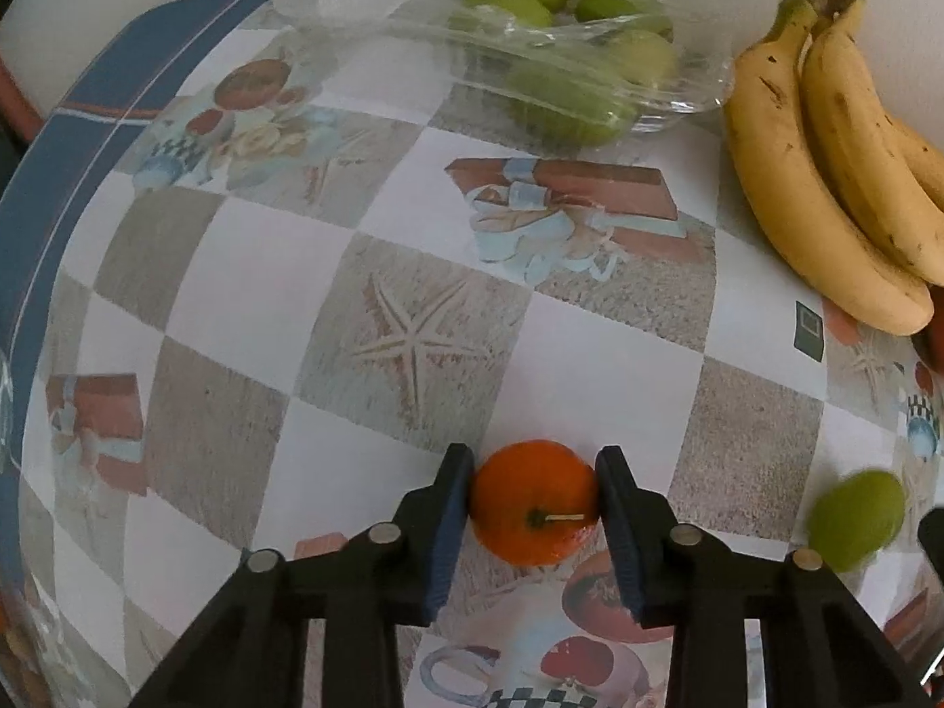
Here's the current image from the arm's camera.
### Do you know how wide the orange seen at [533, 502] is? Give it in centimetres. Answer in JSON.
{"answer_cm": 3.2}

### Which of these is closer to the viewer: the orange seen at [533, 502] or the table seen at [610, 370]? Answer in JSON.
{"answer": "orange"}

